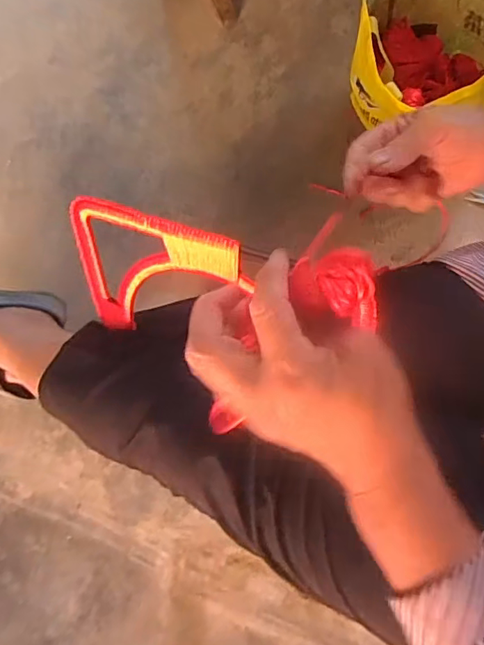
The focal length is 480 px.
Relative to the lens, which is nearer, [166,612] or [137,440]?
[137,440]

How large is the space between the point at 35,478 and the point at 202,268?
0.57 meters

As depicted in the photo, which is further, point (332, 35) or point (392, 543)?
point (332, 35)

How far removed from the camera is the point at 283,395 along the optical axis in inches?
10.24

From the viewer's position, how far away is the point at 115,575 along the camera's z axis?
2.813ft

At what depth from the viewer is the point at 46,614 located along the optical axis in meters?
0.88

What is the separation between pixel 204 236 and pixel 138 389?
0.16 meters

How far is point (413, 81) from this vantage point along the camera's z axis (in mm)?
664

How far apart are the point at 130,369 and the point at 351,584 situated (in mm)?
286

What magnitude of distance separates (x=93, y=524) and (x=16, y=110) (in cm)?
71.7

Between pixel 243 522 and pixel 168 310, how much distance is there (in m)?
0.30

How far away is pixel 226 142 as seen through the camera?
843mm

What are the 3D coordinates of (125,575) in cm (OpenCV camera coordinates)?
(-14.5, 35.1, 85.3)

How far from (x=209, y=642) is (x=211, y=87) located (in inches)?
33.89

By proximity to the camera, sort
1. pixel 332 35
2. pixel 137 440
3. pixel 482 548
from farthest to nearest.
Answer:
pixel 332 35
pixel 137 440
pixel 482 548

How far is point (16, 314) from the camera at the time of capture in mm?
716

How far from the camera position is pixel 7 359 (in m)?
0.68

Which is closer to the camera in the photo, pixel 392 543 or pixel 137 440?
pixel 392 543

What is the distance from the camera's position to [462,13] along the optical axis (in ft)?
2.00

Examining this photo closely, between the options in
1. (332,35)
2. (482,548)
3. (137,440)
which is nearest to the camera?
(482,548)

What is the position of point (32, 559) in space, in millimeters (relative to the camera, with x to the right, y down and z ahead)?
(-280, 328, 892)

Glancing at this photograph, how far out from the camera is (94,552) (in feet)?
2.86

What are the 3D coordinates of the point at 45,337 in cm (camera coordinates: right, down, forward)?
(-22.0, 0.4, 67.4)
